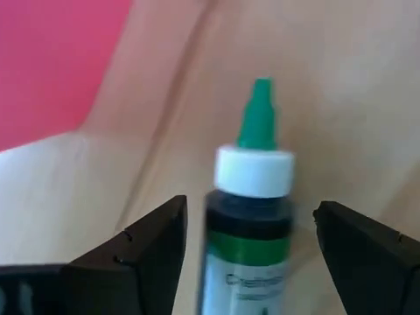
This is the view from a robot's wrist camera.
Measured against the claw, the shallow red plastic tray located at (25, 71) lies left.
